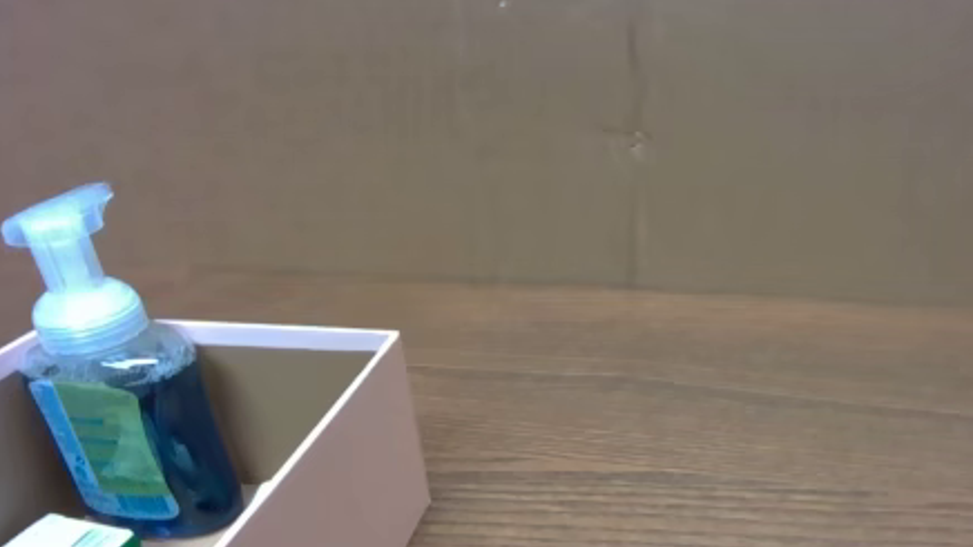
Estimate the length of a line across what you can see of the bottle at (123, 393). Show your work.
Real size ≈ 17.0 cm
Edges: (31, 208), (194, 535)
Size in pixels = √((194 − 31)² + (535 − 208)²) = 365 px
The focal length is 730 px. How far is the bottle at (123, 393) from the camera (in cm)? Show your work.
Depth = focal length × real size ÷ size in pixels = 730 × 17.0 ÷ 365 = 34.0 cm
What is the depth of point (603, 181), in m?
0.594
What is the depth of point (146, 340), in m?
0.337
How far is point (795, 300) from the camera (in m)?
0.607
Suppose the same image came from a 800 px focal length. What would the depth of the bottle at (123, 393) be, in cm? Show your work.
Depth = focal length × real size ÷ size in pixels = 800 × 17.0 ÷ 365 = 37.3 cm
